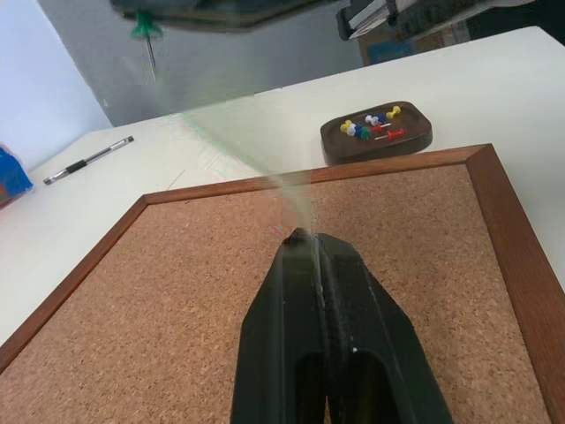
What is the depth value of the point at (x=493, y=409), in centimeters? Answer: ~11 cm.
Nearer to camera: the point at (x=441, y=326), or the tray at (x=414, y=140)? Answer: The point at (x=441, y=326).
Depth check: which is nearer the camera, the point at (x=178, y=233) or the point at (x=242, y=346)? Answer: The point at (x=242, y=346).
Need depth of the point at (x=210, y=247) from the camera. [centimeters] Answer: ~23 cm.
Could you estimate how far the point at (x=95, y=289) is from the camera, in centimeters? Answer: ~23 cm.
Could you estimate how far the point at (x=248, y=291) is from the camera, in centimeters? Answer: ~19 cm.
